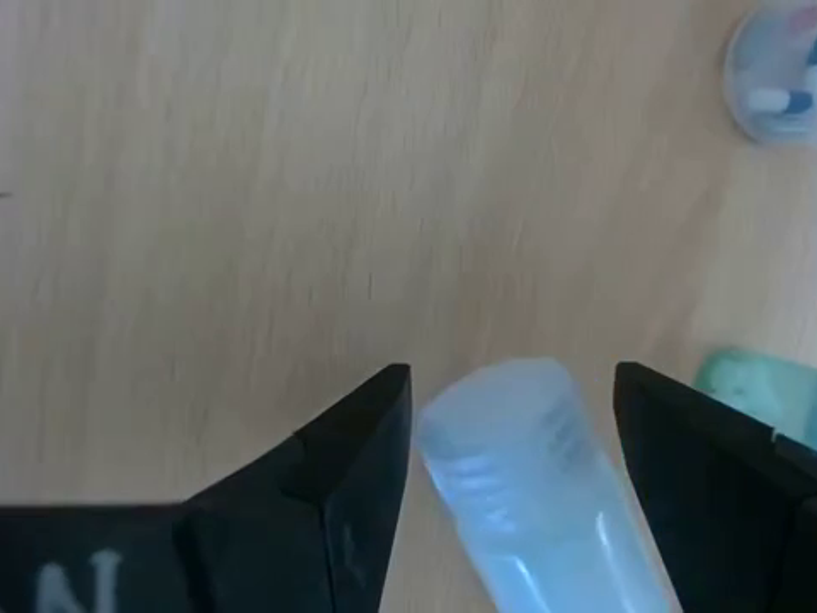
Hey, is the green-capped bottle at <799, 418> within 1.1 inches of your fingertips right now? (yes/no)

no

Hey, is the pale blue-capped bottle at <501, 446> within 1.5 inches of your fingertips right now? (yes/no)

yes

